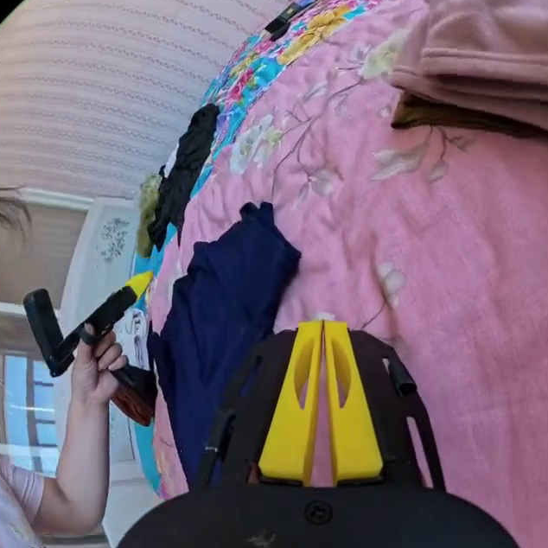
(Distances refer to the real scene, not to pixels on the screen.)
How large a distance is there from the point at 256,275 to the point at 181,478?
22.11 inches

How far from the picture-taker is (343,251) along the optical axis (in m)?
0.19

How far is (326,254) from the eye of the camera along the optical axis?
20.7 centimetres

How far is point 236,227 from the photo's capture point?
33.0 cm

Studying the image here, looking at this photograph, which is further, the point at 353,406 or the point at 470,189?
the point at 470,189

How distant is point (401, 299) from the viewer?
0.13m

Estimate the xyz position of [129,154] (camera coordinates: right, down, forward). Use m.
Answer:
(-1.003, -0.844, 1.447)

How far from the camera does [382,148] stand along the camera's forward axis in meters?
0.18

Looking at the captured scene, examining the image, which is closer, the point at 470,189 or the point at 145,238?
the point at 470,189

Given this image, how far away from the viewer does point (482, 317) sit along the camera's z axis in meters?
0.10

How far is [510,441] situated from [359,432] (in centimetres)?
10.1

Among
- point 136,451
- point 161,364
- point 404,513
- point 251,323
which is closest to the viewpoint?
point 404,513

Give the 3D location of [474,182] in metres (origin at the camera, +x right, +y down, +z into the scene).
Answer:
(0.121, -0.065, 0.115)

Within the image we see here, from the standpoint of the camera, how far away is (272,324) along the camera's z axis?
0.798 feet

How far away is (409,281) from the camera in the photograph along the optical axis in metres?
0.13

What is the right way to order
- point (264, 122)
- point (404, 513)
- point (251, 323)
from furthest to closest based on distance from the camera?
point (264, 122) > point (251, 323) > point (404, 513)

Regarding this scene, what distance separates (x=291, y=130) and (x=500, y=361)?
321 mm

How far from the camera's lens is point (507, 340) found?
8.1 cm

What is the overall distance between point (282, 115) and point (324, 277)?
0.876 feet

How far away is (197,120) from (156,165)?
1.03 metres

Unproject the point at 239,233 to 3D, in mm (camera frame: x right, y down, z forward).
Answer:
(-43, -51, 308)

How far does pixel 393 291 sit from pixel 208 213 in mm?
390

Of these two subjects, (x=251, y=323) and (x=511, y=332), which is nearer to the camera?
(x=511, y=332)
